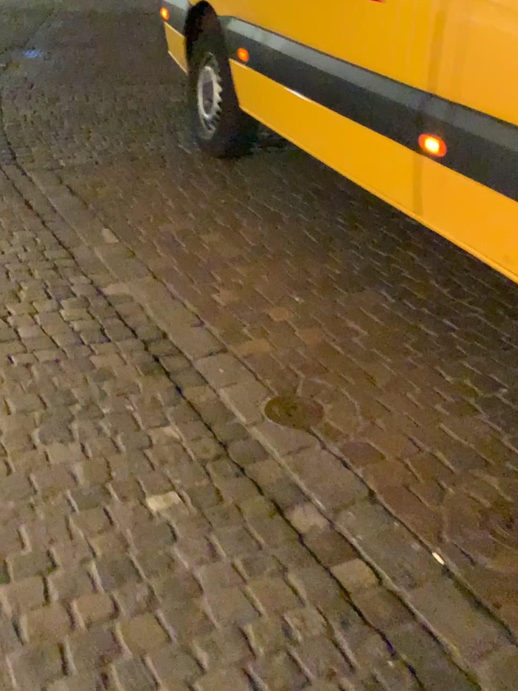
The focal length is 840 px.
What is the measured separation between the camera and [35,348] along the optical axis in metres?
2.78

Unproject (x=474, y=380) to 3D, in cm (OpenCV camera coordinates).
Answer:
(69, 11, 272)

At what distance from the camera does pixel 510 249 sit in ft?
8.61

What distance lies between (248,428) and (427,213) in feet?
3.64

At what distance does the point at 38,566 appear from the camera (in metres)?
1.84

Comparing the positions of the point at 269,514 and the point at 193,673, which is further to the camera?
the point at 269,514

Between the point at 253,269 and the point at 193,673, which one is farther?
the point at 253,269

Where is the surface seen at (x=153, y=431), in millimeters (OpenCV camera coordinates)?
(-299, 246, 2385)

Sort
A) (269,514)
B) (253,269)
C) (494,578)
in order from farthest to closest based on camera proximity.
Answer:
(253,269) > (269,514) > (494,578)

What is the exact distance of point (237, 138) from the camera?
16.1 ft

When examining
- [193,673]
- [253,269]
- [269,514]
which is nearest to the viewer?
[193,673]

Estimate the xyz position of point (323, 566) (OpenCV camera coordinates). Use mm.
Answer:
(150, 509, 1933)

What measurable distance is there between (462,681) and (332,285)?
6.47 feet

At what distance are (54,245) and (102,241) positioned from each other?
212mm

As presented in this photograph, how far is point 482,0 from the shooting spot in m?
2.58

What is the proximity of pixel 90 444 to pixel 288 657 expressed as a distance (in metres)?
0.89

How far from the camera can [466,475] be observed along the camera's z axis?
2275 millimetres

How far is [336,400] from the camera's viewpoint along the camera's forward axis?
2589 millimetres

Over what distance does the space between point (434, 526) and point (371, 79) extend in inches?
71.6

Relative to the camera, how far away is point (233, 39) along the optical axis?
14.7ft

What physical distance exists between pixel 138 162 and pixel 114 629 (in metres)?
3.58

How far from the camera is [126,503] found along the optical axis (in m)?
2.08
